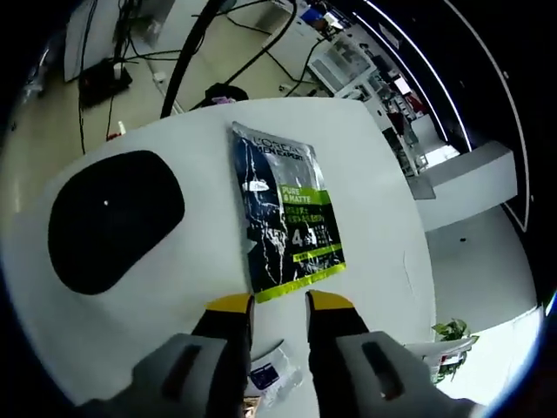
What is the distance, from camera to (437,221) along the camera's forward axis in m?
2.058

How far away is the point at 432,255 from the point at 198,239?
345.1 cm

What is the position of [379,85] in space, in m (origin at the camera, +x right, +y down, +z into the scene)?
(1.875, -2.376, 2.561)

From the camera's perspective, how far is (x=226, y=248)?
0.135 meters

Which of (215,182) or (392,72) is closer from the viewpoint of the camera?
(215,182)

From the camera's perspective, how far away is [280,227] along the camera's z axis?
0.538 feet

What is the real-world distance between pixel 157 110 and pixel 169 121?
3.153ft

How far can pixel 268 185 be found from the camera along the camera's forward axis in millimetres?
170

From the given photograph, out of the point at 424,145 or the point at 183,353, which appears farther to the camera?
the point at 424,145

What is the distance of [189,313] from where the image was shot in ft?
0.330

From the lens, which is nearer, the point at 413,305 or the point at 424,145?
the point at 413,305

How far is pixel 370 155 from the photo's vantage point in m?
0.459

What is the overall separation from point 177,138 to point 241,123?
0.077 m

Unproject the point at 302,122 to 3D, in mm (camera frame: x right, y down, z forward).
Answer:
(33, -139, 268)

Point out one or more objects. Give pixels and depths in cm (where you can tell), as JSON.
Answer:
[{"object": "white round table", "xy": [383, 183], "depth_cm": 45.9}, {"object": "small plant", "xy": [452, 331]}, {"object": "small clear sachet", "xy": [274, 379]}, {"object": "gold sachet", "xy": [252, 406]}]

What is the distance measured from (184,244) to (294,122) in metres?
0.225

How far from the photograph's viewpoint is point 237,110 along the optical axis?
186mm

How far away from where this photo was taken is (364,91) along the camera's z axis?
65.24 inches
